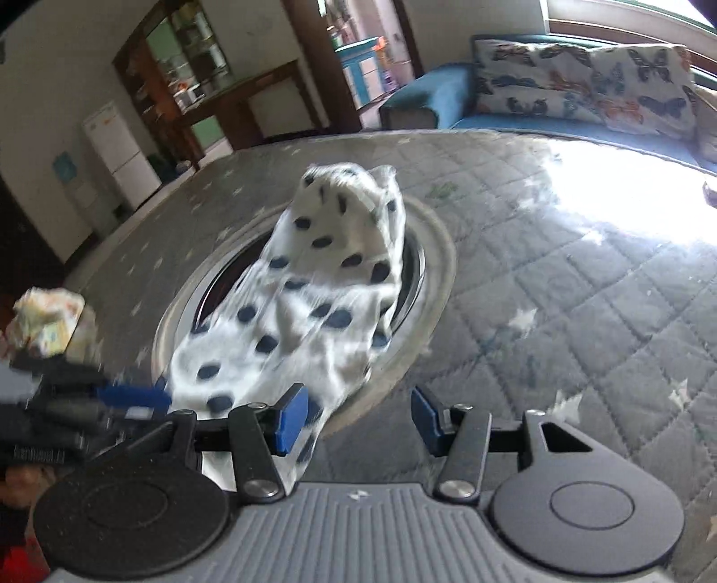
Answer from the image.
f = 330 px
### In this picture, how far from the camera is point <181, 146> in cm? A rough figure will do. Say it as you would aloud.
two hundred twenty-one centimetres

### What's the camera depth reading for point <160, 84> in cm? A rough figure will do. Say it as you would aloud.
two hundred ninety-seven centimetres

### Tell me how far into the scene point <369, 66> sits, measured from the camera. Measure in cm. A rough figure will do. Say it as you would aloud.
two hundred sixty-five centimetres

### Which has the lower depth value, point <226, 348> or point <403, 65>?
point <226, 348>

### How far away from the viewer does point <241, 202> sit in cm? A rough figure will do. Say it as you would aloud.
forty-nine centimetres

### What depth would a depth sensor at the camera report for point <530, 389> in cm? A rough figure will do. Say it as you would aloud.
eighteen centimetres

